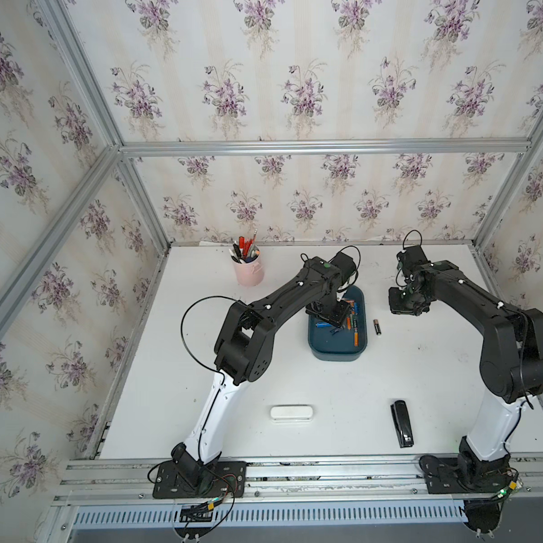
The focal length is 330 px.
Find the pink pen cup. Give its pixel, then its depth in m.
(252, 272), 1.039 m
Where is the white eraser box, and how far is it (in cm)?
(286, 412), 80.9 cm
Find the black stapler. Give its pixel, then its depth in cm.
(401, 418), 80.7 cm
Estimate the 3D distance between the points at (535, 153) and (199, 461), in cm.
117.2
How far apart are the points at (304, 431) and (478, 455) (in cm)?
38.5
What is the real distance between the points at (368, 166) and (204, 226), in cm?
61.7
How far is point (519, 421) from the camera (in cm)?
56.9
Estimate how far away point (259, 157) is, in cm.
102.1
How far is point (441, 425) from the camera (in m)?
0.830
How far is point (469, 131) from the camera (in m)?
0.964
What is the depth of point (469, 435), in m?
0.659
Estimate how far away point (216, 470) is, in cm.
75.3
